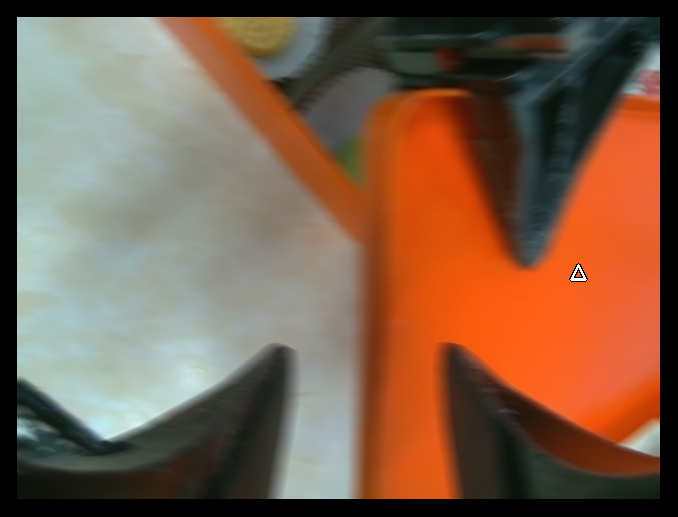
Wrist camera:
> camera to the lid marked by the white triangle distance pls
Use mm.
238 mm
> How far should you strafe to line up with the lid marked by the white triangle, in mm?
right: 101 mm
